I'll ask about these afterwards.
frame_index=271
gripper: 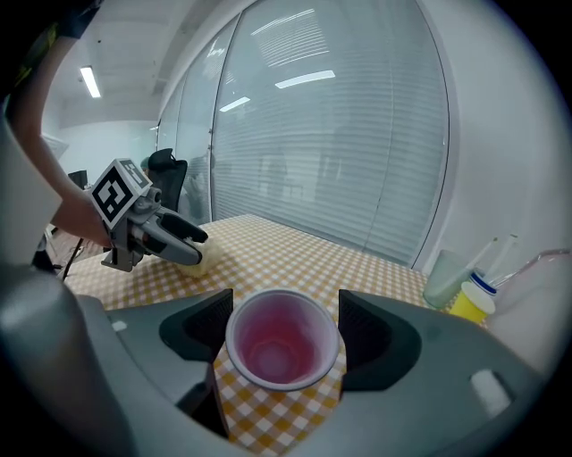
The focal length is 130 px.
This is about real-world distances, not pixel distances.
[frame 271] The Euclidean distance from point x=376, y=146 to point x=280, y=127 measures 35.1 cm.
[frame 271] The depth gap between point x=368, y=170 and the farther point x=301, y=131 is 7.9 cm.
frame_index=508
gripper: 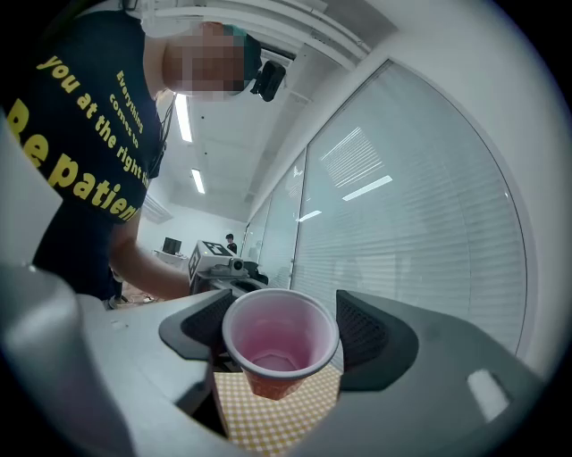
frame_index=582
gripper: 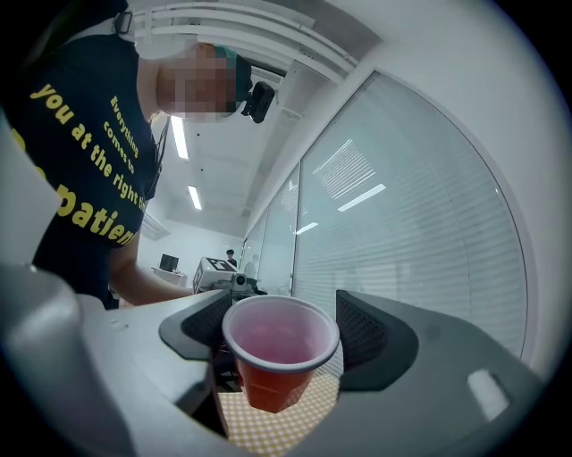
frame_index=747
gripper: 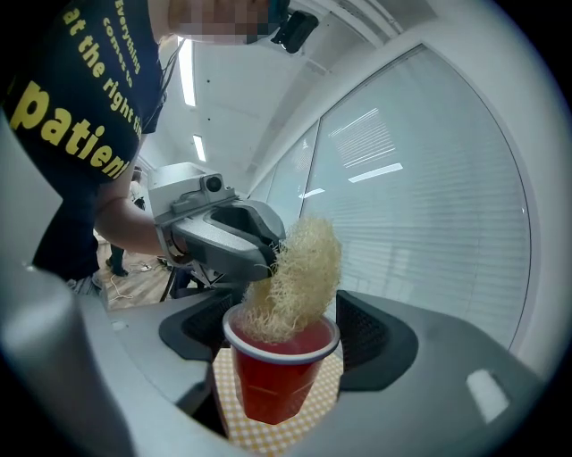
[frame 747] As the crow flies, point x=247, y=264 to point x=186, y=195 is 10.6 cm.
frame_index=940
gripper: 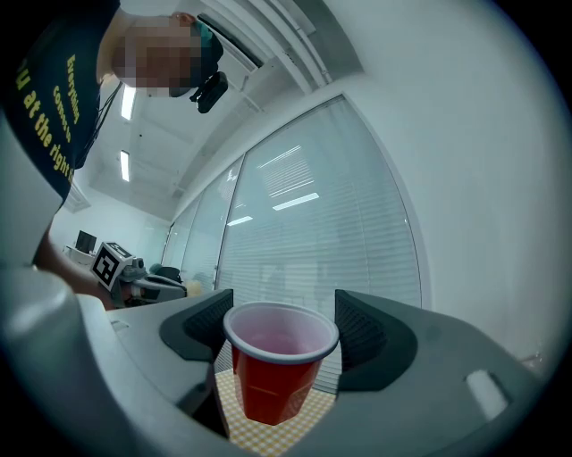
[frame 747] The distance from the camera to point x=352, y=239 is 57.6 cm.
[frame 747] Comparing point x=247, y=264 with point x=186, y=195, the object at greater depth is point x=186, y=195.
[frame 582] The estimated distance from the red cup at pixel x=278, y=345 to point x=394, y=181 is 61.8 cm.
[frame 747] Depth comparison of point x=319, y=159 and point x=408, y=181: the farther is point x=319, y=159.
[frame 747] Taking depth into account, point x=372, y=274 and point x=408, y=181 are 37.3 cm apart.
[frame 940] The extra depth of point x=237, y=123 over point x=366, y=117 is 148.6 cm.
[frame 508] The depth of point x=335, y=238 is 67.9 cm.
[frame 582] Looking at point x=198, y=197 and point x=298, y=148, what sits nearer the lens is point x=298, y=148.
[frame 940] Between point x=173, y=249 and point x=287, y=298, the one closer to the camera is point x=287, y=298.
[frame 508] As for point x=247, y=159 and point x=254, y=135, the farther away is point x=247, y=159.
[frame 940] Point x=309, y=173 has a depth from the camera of 68.4 cm.
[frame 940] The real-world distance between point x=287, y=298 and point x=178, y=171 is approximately 399.3 cm.
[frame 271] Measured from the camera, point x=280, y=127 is 45.0 cm away.
